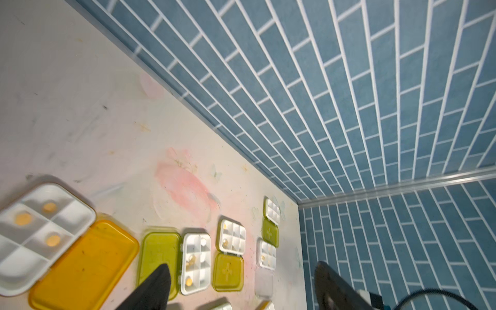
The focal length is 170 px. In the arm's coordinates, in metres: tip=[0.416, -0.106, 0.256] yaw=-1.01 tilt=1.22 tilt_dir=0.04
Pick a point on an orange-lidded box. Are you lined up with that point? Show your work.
Orange-lidded box: at (40, 228)
Spot straight below the gripper: (90, 265)
Error right in the picture ≈ -0.059 m
Error up in the picture ≈ 0.036 m
Picture right, in the arm's axes = (cos(yaw), sin(yaw)) = (cos(-1.01), sin(-1.01)) = (0.532, -0.847)
Picture up, in the arm's axes = (-sin(yaw), cos(yaw)) = (0.847, 0.532)
Move = error right * picture right + error up * picture up = -0.059 * (0.532, -0.847) + 0.036 * (0.847, 0.532) = (-0.001, 0.069) m
Goal = tip + move = (0.416, -0.106) + (-0.001, 0.069) = (0.415, -0.037) m
Length of the move = sqrt((-0.001)^2 + 0.069^2) = 0.069 m
Lined up (within 0.02 m)? 0.069 >= 0.02, so no
